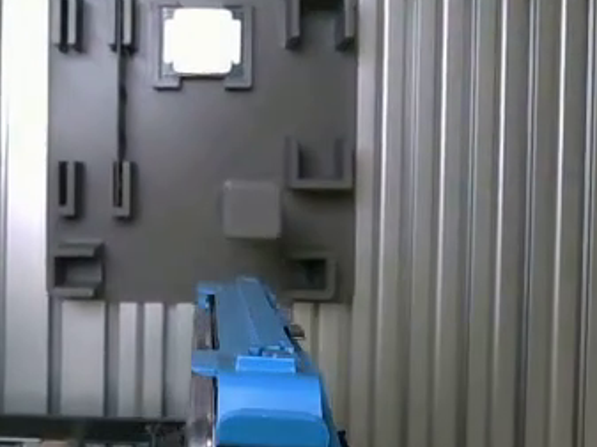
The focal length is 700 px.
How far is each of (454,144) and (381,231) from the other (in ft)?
0.250

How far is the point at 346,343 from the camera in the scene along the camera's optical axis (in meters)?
0.492

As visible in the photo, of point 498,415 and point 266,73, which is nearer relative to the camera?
point 266,73

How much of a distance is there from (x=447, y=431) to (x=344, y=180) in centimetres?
19.5

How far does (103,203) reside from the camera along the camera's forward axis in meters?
0.455

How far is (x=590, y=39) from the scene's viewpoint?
1.639 ft

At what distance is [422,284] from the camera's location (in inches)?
19.45

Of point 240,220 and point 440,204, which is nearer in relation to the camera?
point 240,220

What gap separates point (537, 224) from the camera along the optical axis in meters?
0.501

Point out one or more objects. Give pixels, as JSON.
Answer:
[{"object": "disk", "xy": [257, 410]}]

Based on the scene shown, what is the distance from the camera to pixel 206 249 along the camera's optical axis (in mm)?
469

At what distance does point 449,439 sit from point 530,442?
0.183 feet

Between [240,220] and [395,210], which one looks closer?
[240,220]

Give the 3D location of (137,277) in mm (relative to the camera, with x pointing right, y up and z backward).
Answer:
(-109, -37, -464)

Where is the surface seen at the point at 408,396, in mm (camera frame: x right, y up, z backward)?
(73, -118, -501)

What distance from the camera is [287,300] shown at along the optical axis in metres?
0.481

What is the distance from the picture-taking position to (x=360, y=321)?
0.490 meters
